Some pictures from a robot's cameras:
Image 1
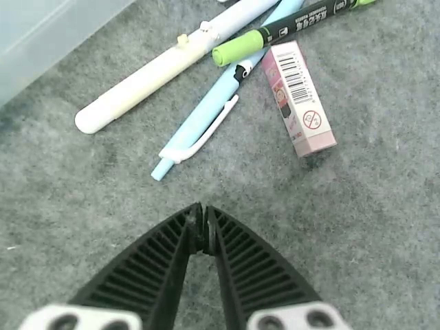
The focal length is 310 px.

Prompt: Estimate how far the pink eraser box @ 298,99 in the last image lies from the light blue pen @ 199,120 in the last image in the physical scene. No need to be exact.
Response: 0.05m

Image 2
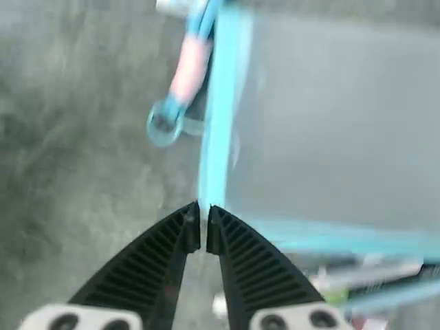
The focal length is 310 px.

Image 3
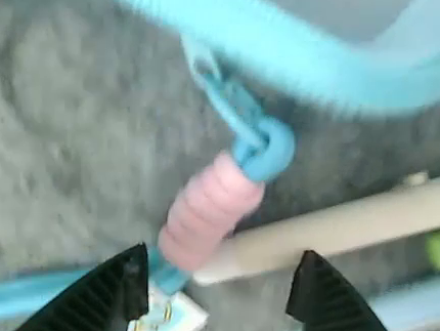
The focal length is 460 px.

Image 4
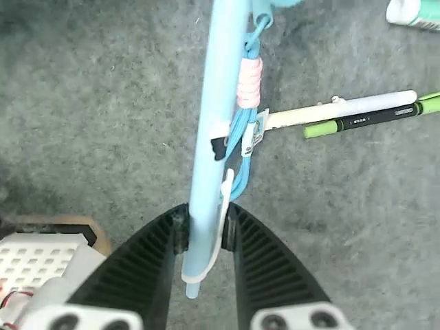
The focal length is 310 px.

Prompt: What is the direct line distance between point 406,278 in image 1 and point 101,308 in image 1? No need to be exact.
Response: 0.16m

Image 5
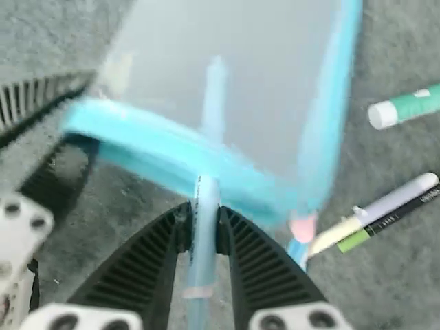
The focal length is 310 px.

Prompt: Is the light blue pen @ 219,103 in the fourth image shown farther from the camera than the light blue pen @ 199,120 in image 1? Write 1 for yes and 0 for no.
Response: 0

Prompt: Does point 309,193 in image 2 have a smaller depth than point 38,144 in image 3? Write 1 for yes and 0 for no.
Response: 0

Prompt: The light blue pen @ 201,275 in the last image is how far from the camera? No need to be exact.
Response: 0.12m

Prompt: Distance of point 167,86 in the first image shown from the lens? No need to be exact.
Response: 0.16m

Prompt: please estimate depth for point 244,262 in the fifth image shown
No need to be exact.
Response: 0.10m

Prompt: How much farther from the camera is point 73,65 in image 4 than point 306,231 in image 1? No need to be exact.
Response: 0.05m

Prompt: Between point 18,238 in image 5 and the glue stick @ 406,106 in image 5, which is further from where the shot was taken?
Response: the glue stick @ 406,106 in image 5

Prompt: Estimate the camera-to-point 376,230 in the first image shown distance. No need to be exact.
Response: 0.17m

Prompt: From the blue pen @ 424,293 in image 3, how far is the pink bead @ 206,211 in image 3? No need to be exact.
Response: 0.07m

